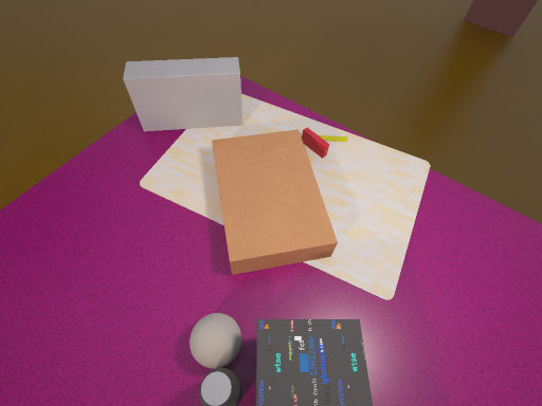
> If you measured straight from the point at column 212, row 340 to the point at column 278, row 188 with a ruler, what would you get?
25 cm
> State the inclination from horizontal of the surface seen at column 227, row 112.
90°
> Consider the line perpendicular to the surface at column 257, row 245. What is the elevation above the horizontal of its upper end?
90°
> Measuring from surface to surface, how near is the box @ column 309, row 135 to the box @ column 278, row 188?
2 cm
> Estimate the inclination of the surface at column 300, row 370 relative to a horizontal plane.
0°
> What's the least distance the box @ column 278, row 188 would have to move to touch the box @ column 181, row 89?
8 cm
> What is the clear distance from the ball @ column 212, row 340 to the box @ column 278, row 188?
7 cm
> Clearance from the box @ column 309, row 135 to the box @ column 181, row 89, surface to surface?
13 cm
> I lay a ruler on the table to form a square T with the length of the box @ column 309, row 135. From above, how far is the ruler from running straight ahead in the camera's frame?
47°
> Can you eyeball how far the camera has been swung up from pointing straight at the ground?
33°
